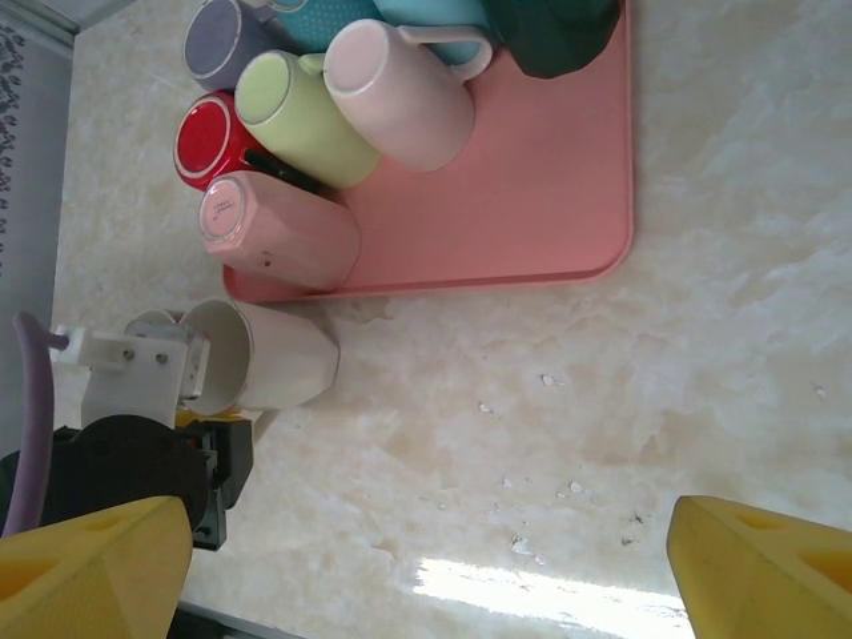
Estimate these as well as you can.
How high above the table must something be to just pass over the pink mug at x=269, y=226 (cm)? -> 11.4 centimeters
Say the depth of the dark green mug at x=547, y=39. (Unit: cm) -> 34.2 centimeters
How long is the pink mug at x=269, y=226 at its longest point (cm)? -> 12.5 centimeters
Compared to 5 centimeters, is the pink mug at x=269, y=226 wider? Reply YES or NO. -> YES
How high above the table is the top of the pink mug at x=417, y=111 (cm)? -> 10.6 centimeters
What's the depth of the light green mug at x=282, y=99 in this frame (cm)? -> 36.5 centimeters
